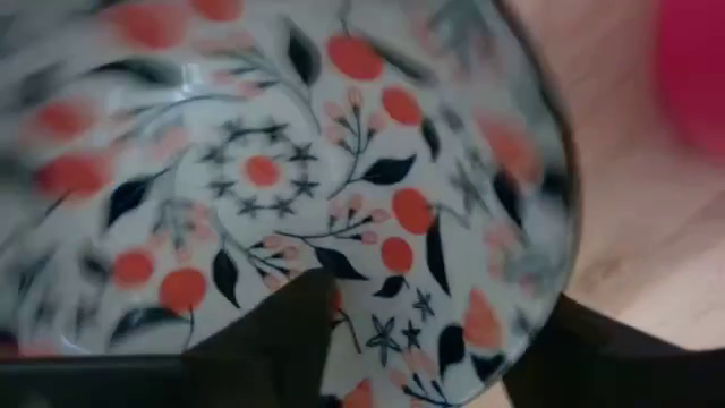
In which direction and by how much should the end effector translate sideways to align with the floral bowl near [283, 170] in cm? Digits only. Use signs: + is left.
3.0
